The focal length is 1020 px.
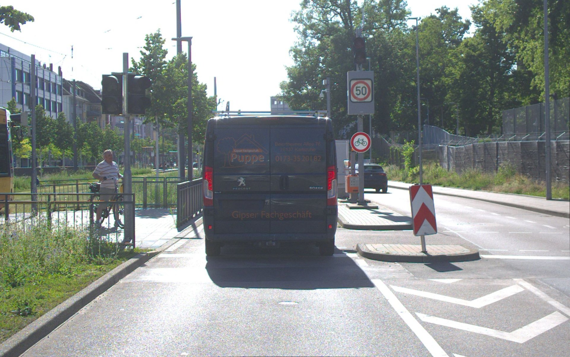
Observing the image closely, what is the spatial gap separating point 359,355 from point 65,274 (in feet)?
18.9

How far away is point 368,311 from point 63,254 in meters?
4.53

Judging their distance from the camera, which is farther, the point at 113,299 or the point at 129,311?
the point at 113,299

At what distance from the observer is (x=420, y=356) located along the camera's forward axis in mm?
7901

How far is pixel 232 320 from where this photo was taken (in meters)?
9.60

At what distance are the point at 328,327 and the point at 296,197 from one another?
5.46m

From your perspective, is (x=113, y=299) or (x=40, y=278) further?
(x=40, y=278)

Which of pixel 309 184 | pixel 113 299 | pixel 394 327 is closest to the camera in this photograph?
pixel 394 327

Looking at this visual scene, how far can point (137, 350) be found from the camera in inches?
321

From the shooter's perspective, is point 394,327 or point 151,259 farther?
point 151,259

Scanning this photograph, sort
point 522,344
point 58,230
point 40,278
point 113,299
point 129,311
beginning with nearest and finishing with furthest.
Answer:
point 522,344, point 129,311, point 113,299, point 40,278, point 58,230

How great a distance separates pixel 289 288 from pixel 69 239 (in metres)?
4.84

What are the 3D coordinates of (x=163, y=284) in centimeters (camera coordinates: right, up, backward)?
(-147, -133, -1252)

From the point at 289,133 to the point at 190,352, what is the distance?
6899 millimetres

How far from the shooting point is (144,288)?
12.0 m

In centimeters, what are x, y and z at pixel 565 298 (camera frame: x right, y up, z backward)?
(314, -136, -1130)

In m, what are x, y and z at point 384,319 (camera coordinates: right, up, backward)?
(0.98, -1.39, -9.84)

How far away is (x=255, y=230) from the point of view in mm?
14626

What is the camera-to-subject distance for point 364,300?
11.1 metres

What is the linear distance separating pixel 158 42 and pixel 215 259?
2021 cm

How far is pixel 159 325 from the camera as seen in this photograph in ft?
30.7

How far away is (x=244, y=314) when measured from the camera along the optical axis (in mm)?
10092

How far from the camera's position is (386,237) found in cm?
1960
